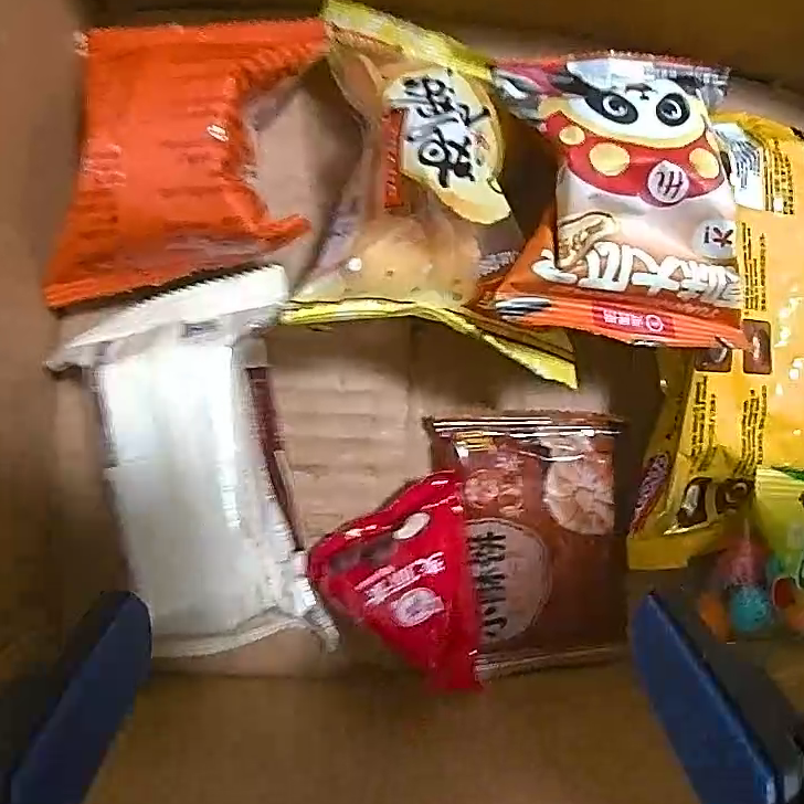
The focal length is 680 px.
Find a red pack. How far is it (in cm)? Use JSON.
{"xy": [405, 582], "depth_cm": 18.8}
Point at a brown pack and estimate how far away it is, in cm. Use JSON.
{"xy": [549, 538], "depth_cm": 21.9}
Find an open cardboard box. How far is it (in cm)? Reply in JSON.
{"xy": [493, 780], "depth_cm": 15.8}
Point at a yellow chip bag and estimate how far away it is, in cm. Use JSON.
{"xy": [438, 184], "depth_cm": 16.8}
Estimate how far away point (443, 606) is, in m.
0.19
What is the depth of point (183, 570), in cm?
18.3
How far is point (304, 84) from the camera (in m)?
0.22
